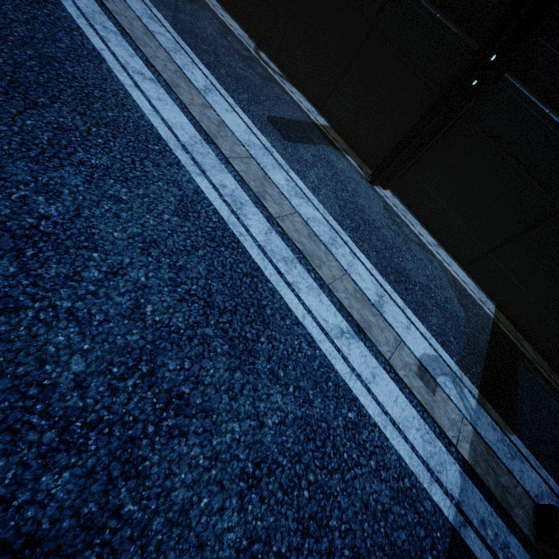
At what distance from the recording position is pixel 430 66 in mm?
6234

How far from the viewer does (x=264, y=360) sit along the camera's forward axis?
8.91ft

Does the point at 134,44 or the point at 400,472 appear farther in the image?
the point at 134,44

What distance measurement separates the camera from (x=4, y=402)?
166cm

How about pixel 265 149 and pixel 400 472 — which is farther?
pixel 265 149

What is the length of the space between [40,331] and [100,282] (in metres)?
0.54

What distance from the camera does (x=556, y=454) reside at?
14.9 ft

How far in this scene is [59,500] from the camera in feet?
5.11

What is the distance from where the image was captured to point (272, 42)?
8.56 metres

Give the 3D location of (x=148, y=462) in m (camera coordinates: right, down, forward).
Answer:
(-0.86, 1.21, 1.85)

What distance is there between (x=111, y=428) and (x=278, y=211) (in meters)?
3.30

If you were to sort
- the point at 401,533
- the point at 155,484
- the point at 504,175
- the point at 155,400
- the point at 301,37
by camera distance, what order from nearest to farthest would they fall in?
the point at 155,484
the point at 155,400
the point at 401,533
the point at 504,175
the point at 301,37

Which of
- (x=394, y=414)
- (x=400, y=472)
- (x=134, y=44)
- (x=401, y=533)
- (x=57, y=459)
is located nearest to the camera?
(x=57, y=459)

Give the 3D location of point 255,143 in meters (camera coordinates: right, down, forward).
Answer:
(-0.44, -2.48, 5.11)

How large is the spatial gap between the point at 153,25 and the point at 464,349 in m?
8.64

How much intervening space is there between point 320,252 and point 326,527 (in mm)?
3106

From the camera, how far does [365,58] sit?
7.16m

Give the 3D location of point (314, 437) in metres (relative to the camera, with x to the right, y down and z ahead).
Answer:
(0.32, 1.44, 2.55)

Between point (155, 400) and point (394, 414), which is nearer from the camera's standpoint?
point (155, 400)

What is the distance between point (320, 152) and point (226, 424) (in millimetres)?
6167

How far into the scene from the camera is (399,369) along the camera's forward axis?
365 cm

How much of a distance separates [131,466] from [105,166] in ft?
9.44

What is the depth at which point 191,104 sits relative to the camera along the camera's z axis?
15.3 ft
